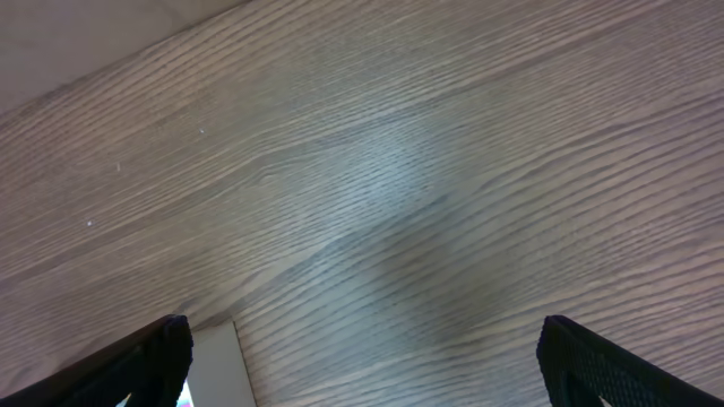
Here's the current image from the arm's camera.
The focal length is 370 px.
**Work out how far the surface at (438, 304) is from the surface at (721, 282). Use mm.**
239

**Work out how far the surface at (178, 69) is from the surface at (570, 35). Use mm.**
377

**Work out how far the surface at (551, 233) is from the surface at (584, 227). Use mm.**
29

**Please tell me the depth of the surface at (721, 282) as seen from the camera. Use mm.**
311

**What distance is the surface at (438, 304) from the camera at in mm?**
332

